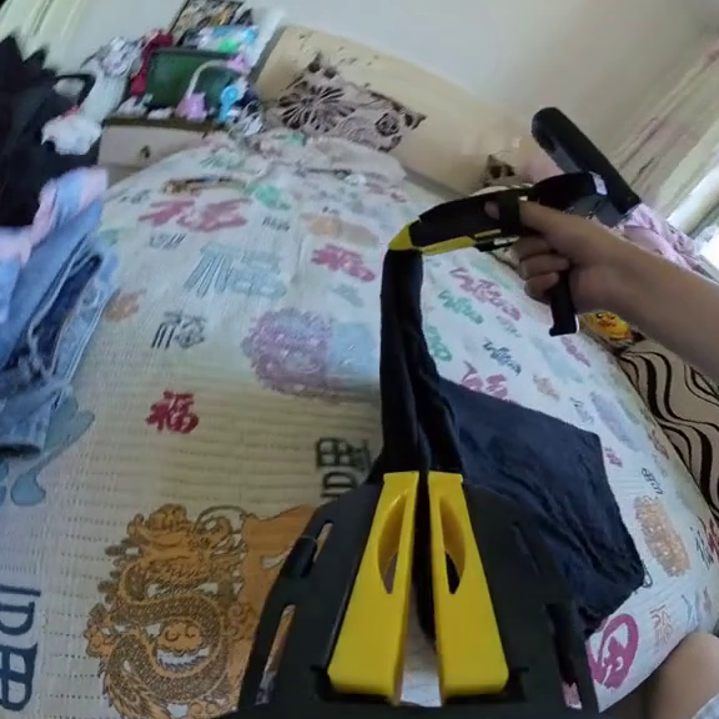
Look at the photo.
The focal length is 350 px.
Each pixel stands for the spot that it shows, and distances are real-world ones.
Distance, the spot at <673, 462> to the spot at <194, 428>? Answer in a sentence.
As the crow flies, the spot at <673, 462> to the spot at <194, 428> is 1.06 metres.
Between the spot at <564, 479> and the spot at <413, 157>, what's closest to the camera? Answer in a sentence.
Comparing the spot at <564, 479> and the spot at <413, 157>, the smaller distance from the camera belongs to the spot at <564, 479>.
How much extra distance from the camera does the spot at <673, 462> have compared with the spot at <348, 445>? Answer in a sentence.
How much farther the spot at <673, 462> is than the spot at <348, 445> from the camera: 0.33 metres.
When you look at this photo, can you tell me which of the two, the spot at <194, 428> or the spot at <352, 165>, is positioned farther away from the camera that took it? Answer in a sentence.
Of the spot at <194, 428> and the spot at <352, 165>, the one sitting further away is the spot at <352, 165>.
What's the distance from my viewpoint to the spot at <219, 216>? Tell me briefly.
The spot at <219, 216> sits 0.63 metres from the camera.
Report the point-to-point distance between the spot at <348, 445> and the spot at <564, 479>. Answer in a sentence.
The spot at <348, 445> and the spot at <564, 479> are 0.27 metres apart.
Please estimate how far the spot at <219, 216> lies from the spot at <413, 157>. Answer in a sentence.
The vector from the spot at <219, 216> to the spot at <413, 157> has a length of 1.43 metres.
